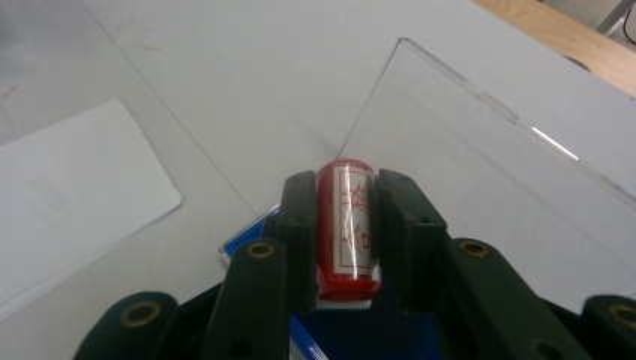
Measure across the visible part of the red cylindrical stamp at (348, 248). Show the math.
Physical span: about 4.3 cm
Opposite edges: (348, 159), (348, 300)
Apparent span = 300 - 159 = 141 px
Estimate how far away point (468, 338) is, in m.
0.062
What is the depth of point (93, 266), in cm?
18.1
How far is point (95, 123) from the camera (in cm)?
22.7
